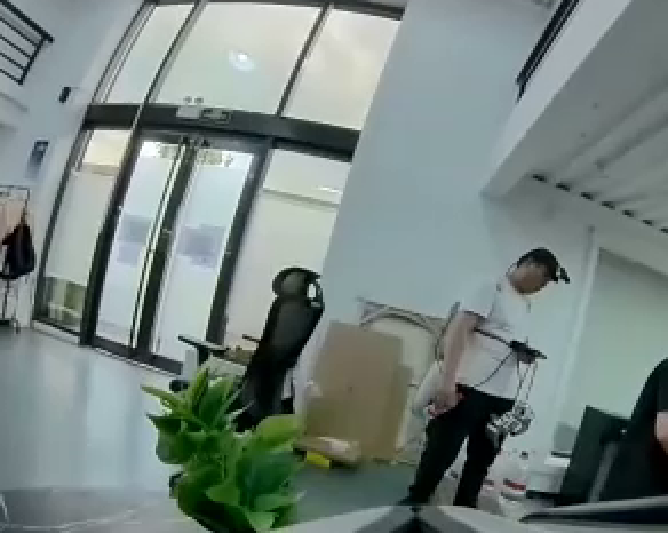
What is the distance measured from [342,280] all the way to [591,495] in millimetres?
2835

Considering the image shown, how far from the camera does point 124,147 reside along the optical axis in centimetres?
393.4

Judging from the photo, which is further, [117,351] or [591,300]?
[117,351]

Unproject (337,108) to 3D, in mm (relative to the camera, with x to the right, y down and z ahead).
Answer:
(-6, -1649, 3637)

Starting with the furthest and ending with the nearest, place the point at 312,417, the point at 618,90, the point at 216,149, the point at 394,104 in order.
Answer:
the point at 216,149 → the point at 394,104 → the point at 312,417 → the point at 618,90

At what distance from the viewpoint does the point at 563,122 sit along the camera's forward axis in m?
1.659

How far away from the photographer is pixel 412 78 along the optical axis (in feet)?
10.492

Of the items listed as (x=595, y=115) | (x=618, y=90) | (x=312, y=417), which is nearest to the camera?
(x=618, y=90)

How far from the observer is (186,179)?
3.781 meters

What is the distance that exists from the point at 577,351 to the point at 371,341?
1952 mm

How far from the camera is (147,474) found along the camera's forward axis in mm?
1666

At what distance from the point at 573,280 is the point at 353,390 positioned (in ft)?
7.274

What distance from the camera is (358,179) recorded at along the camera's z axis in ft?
10.161

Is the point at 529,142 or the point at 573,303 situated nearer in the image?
the point at 529,142

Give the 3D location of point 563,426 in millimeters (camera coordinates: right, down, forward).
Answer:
(2148, 1465, 2537)

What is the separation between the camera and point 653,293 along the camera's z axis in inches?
102.83

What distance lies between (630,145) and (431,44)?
220.7cm

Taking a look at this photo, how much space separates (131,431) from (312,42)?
4.126m

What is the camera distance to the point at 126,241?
12.438ft

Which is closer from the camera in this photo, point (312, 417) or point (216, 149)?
point (312, 417)

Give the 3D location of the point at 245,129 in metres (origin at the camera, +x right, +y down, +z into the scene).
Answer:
(-0.934, -1.435, 3.698)

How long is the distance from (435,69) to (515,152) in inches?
61.66

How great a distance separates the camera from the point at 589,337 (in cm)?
263.6
